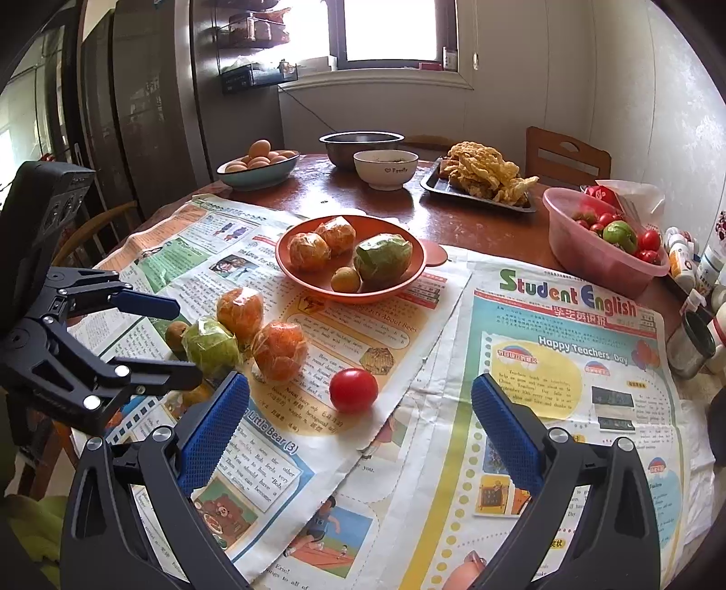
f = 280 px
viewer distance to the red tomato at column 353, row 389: 16 cm
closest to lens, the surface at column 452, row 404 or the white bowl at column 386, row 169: the surface at column 452, row 404
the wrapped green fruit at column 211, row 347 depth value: 17 cm
